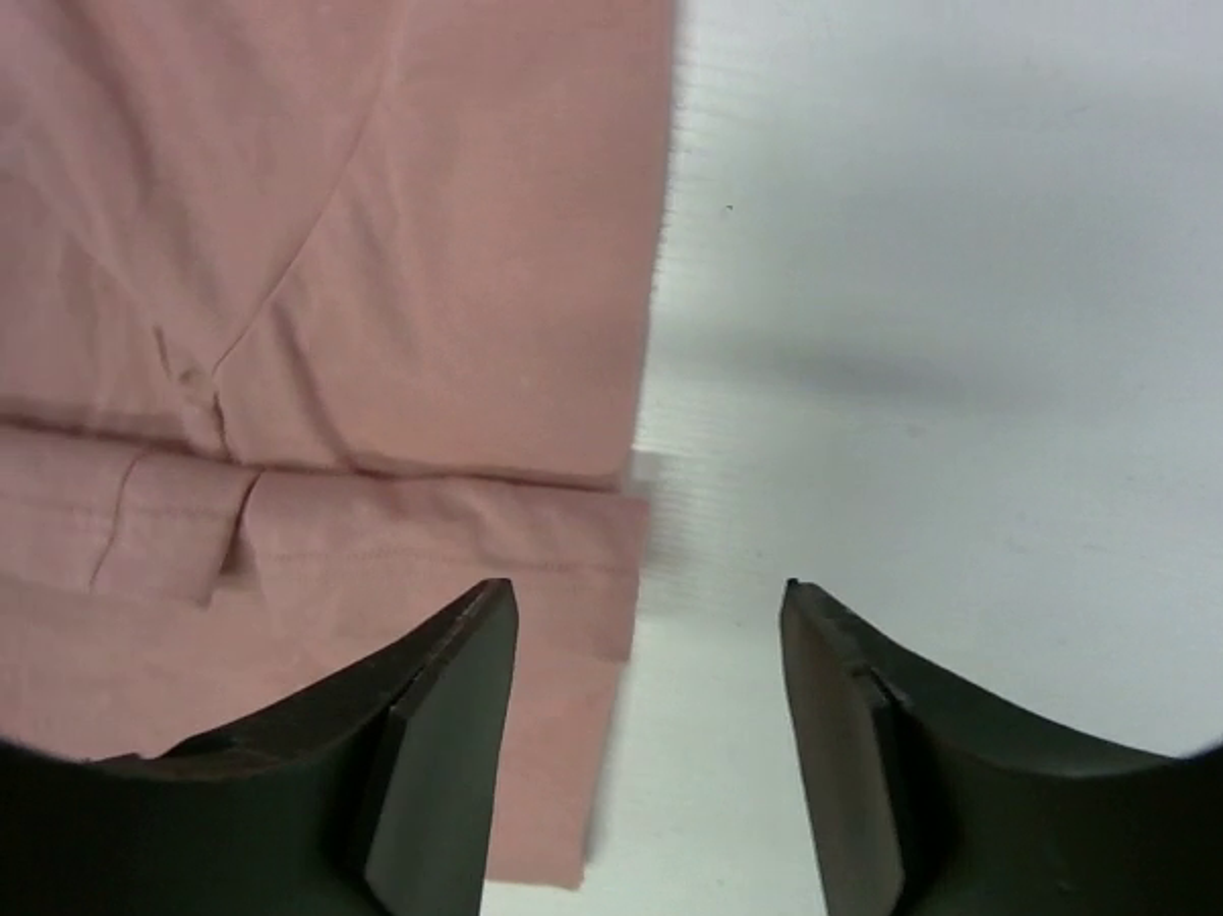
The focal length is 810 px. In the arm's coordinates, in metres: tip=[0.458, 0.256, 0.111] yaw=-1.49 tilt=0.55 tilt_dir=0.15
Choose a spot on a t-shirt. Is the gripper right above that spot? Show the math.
T-shirt: pixel (348, 267)
Going straight down, the gripper lands at: (662, 451)
Error right in the picture ≈ -0.090 m
Error up in the picture ≈ 0.056 m
Picture right, in the arm's axes = (cos(yaw), sin(yaw)) = (cos(-1.49), sin(-1.49)) = (0.081, -0.997)
Picture up, in the arm's axes = (-sin(yaw), cos(yaw)) = (0.997, 0.081)
Move = error right * picture right + error up * picture up = -0.090 * (0.081, -0.997) + 0.056 * (0.997, 0.081) = (0.049, 0.094) m
New position = tip + move = (0.458, 0.256) + (0.049, 0.094) = (0.507, 0.350) m
Distance to move = sqrt(0.049^2 + 0.094^2) = 0.106 m
Lined up (within 0.02 m)? 0.106 >= 0.02, so no
